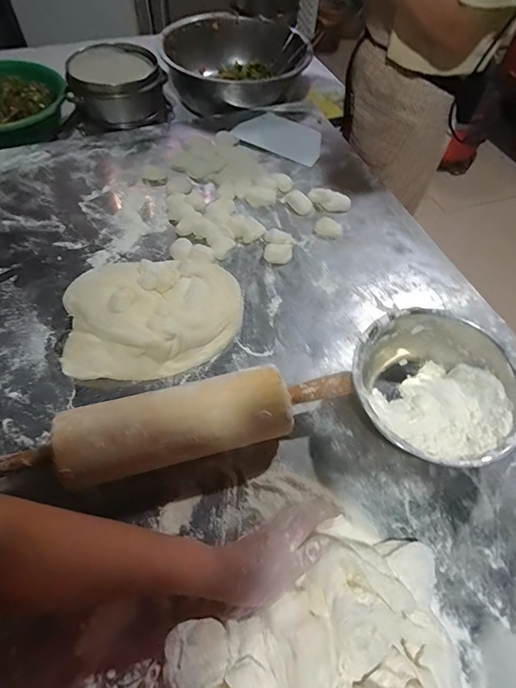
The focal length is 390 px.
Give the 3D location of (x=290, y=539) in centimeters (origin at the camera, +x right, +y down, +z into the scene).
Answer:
(3.0, 17.9, 35.4)

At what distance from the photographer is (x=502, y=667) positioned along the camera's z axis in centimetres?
35.6

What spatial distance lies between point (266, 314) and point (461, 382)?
0.267m

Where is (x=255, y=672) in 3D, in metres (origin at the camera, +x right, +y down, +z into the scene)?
(-0.002, 0.251, 0.297)

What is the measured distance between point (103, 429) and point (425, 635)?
34.6 centimetres

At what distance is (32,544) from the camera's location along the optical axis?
275mm

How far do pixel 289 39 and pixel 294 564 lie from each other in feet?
3.010

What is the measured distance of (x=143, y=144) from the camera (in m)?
0.693

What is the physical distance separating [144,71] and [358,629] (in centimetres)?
81.7

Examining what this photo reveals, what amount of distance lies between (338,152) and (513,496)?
61.6cm

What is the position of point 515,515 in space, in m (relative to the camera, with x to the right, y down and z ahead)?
(0.284, 0.189, 0.428)

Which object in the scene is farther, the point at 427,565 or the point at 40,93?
the point at 40,93

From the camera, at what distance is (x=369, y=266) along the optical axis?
2.009 ft

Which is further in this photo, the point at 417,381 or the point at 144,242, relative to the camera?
the point at 144,242

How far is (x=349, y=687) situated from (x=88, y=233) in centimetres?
61.6

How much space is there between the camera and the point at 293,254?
1.995 ft

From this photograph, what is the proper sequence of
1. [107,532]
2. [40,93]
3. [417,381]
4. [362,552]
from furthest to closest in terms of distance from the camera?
[40,93] → [417,381] → [362,552] → [107,532]

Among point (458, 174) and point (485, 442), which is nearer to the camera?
point (485, 442)

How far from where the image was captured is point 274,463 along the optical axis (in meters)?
0.448

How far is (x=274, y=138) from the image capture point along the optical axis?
2.424ft

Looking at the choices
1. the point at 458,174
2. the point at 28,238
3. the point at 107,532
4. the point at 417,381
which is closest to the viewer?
the point at 107,532

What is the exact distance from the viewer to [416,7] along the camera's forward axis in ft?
1.988

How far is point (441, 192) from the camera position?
5.552 feet
